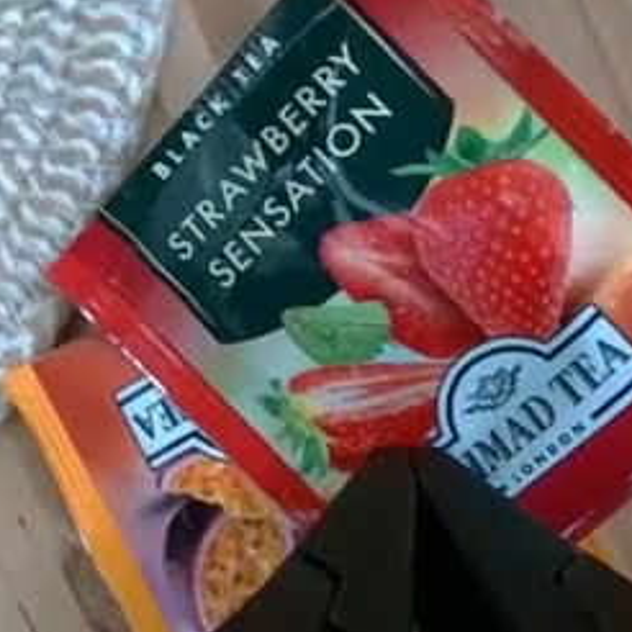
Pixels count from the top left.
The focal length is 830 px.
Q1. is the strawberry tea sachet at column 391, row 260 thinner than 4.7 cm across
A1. no

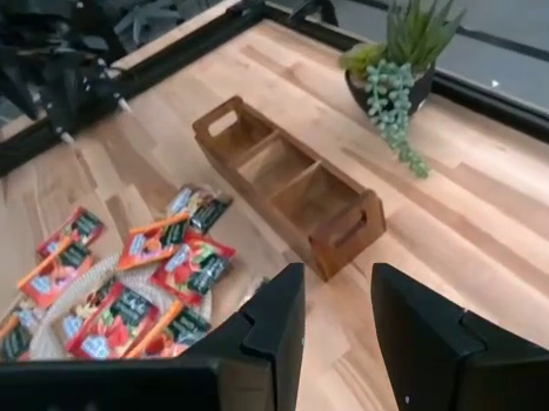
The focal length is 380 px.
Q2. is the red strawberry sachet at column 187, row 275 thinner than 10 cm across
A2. yes

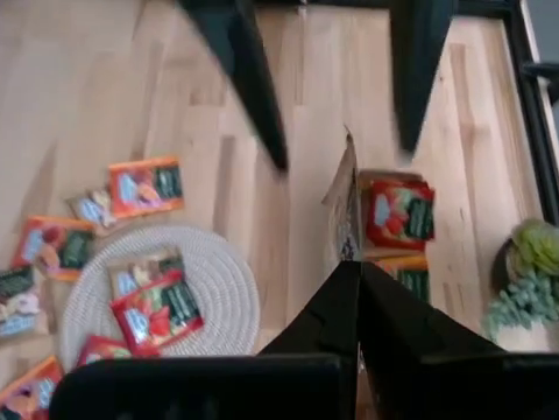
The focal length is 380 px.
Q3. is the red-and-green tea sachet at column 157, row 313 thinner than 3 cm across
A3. no

